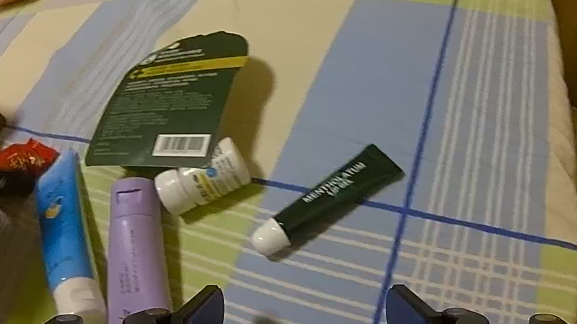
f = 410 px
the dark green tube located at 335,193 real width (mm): 22
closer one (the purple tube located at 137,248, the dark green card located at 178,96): purple tube
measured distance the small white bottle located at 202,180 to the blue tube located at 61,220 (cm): 10
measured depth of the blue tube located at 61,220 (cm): 22
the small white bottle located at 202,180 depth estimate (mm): 214
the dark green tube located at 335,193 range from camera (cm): 21
